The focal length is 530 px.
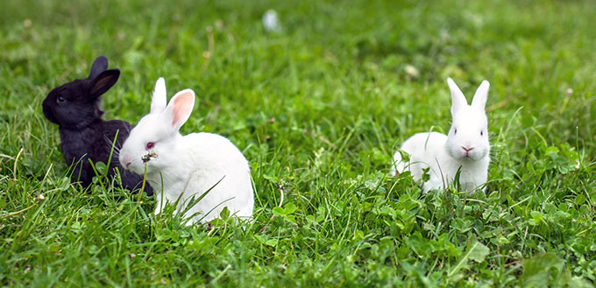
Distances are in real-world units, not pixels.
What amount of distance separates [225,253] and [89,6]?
4647 mm

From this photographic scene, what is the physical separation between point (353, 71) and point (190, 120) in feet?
6.08

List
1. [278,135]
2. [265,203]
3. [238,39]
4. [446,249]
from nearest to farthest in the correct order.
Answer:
1. [446,249]
2. [265,203]
3. [278,135]
4. [238,39]

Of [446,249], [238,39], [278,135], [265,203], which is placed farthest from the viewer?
[238,39]

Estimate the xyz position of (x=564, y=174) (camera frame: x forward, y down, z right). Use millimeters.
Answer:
(3381, 195, 1695)

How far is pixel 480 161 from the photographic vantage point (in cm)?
306

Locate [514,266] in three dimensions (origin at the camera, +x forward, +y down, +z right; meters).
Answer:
(2.57, 0.60, 1.05)

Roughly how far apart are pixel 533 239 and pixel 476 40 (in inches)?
139

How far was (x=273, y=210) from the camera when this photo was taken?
2861 mm

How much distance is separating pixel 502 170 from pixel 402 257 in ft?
3.61

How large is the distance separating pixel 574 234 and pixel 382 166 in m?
1.27

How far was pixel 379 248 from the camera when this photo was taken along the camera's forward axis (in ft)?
8.66

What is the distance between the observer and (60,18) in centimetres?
599

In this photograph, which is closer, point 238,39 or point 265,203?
point 265,203

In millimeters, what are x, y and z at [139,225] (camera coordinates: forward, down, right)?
(2742, 421, -818)

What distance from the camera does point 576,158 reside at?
135 inches

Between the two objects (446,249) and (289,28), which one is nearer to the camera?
(446,249)

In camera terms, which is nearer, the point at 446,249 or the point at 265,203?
the point at 446,249

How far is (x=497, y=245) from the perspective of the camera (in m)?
2.73

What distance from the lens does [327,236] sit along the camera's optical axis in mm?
2822

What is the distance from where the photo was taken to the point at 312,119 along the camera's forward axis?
13.3ft

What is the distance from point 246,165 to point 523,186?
1686mm

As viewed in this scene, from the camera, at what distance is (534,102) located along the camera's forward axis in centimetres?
459
